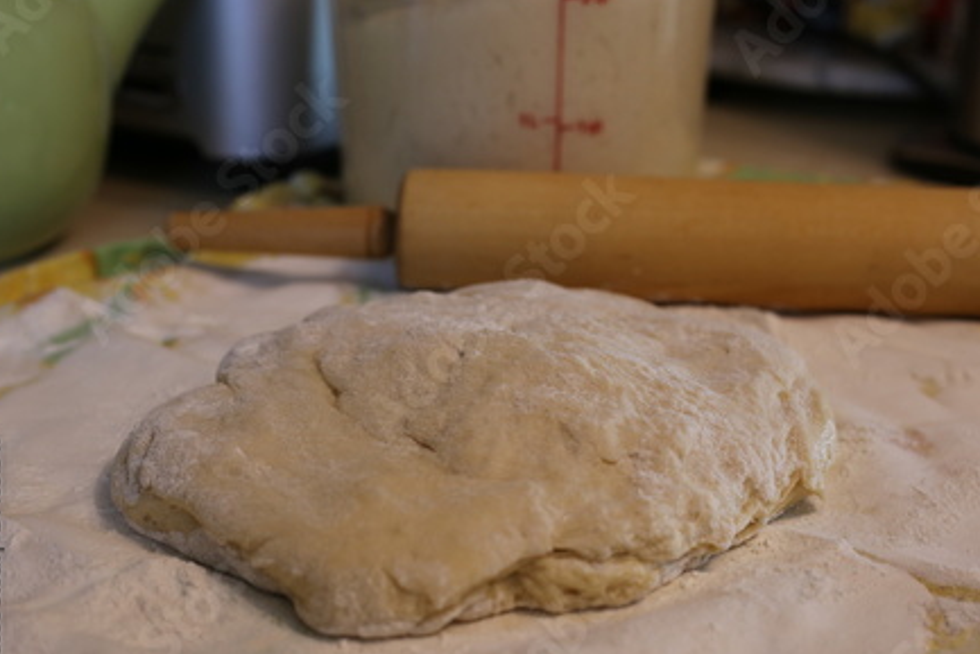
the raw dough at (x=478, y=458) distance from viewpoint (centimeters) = 49
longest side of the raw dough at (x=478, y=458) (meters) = 0.21
